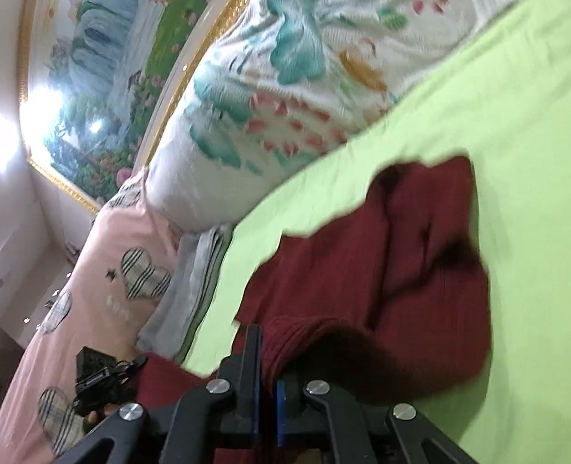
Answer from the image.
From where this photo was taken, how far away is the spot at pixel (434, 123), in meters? Estimated at 0.383 meters.
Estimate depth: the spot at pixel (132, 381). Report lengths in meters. Somewhere near 0.336 meters.
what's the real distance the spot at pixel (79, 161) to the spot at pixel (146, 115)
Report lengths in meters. It comes to 0.716 meters.
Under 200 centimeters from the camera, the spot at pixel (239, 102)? yes
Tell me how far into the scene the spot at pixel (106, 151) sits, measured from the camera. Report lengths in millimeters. 1204 millimeters, roughly.
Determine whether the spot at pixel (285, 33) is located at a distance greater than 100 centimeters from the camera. no
